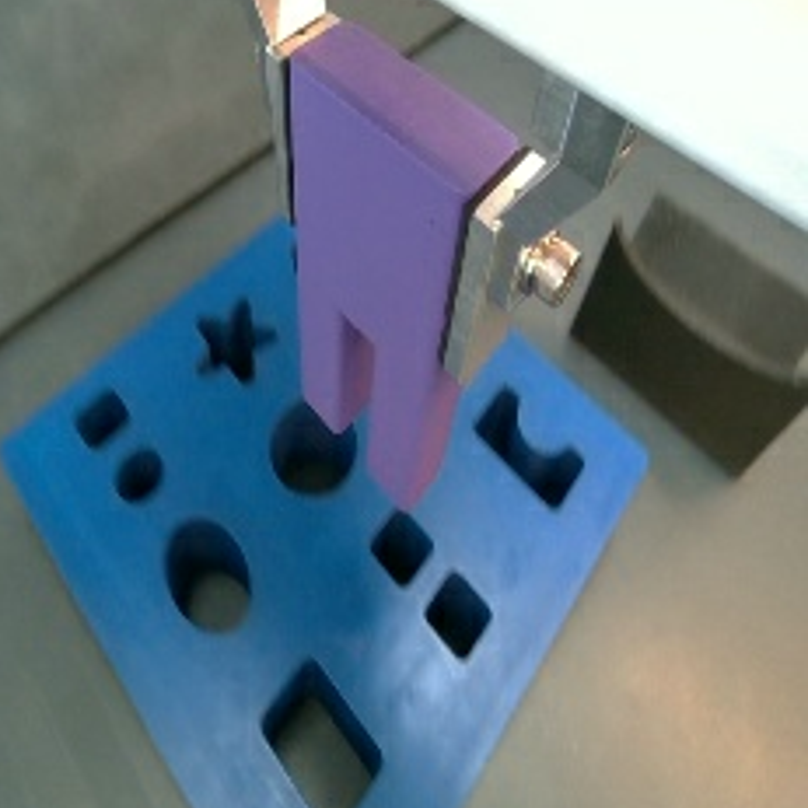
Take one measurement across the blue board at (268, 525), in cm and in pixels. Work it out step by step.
Physical size ~ 24.3 cm
Edge pixels: (51, 406), (532, 671)
Size in the image = sqrt((532 - 51)**2 + (671 - 406)**2) = 549 px
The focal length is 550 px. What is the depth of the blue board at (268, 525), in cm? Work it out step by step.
Depth = focal length * physical size / size in the image = 550 * 24.3 / 549 = 24.3 cm
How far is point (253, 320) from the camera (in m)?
0.303
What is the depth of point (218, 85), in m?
0.418
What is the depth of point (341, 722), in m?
0.246
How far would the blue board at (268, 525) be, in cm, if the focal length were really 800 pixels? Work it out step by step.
Depth = focal length * physical size / size in the image = 800 * 24.3 / 549 = 35.4 cm
